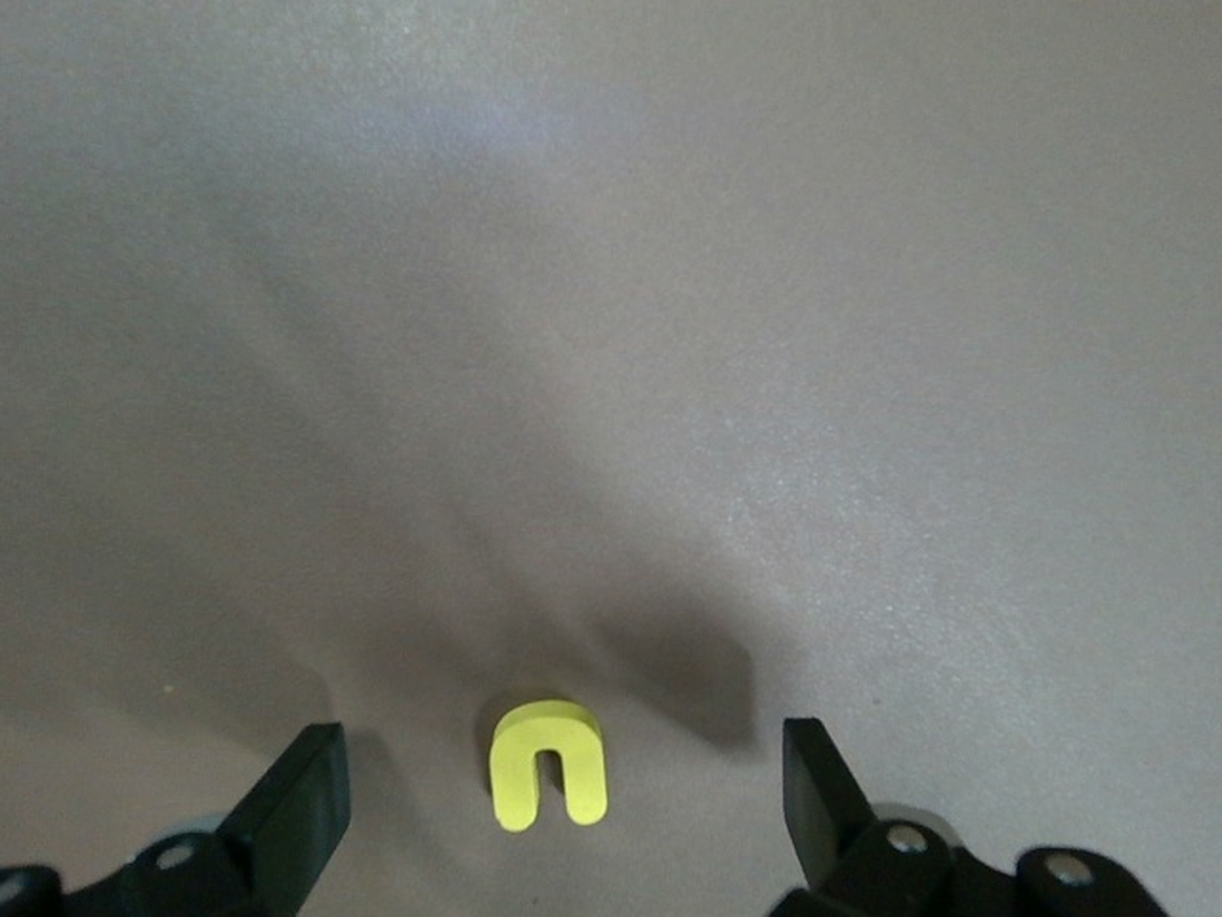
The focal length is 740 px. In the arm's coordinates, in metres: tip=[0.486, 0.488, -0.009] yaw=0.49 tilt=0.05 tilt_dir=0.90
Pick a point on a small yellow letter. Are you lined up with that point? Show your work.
Small yellow letter: at (547, 732)
Where the gripper would land: (566, 730)
Error right in the image ≈ -0.004 m
Error up in the image ≈ 0.007 m
Image right, in the arm's axes = (cos(yaw), sin(yaw)) = (cos(0.49), sin(0.49)) = (0.882, 0.471)
Image up, in the arm's axes = (-sin(yaw), cos(yaw)) = (-0.471, 0.882)
Move = error right × image right + error up × image up = -0.004 × (0.882, 0.471) + 0.007 × (-0.471, 0.882) = (-0.007, 0.004) m
Goal = tip + move = (0.486, 0.488) + (-0.007, 0.004) = (0.479, 0.492) m
Distance to move = √((-0.007)² + 0.004²) = 0.008 m
Lined up (within 0.02 m)? 0.008 < 0.02, so yes
